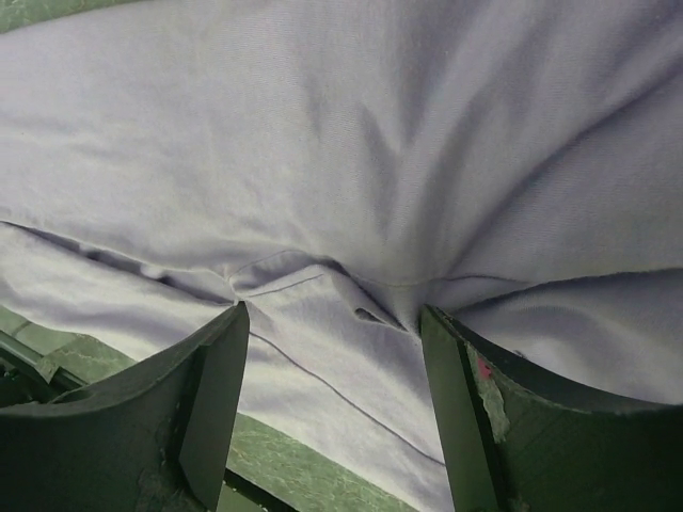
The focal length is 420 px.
distance camera pixel 359,290
Report lengths in cm. Answer in JSON.
=> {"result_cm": 18.8}
distance camera pixel 398,227
Report lengths in cm. Answer in JSON.
=> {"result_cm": 16.5}
distance camera pixel 649,249
Report lengths in cm. Answer in JSON.
=> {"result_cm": 12.6}
distance camera pixel 502,224
Report lengths in cm. Answer in JSON.
=> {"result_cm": 14.8}
distance camera pixel 599,82
Report lengths in cm. Answer in JSON.
=> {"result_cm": 12.0}
distance camera pixel 630,64
Report lengths in cm. Answer in JSON.
=> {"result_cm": 11.5}
